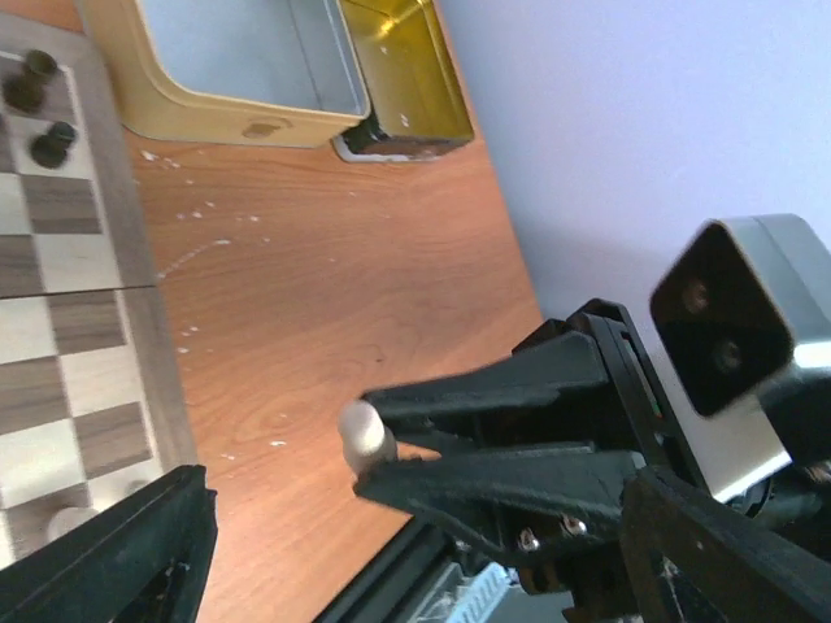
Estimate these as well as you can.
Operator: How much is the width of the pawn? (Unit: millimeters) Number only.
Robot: 12
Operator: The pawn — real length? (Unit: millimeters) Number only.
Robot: 18
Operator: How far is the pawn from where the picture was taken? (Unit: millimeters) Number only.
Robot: 133
